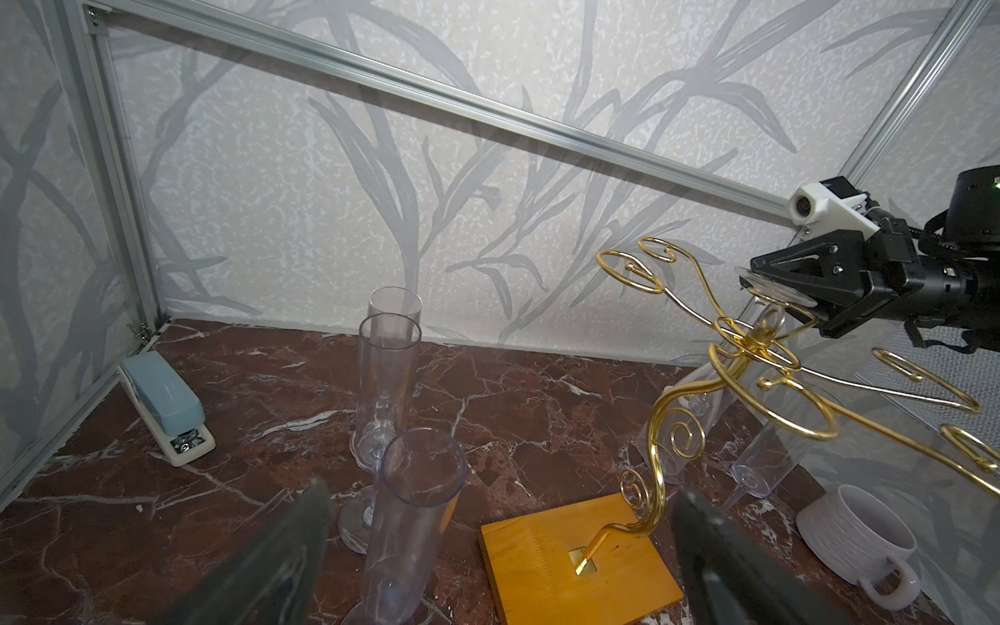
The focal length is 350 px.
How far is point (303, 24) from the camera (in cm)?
43.5
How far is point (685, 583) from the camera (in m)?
0.088
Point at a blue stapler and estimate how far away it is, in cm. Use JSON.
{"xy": [168, 404], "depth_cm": 36.5}
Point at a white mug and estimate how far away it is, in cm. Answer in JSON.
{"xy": [855, 535], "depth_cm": 47.7}
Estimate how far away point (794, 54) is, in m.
0.582
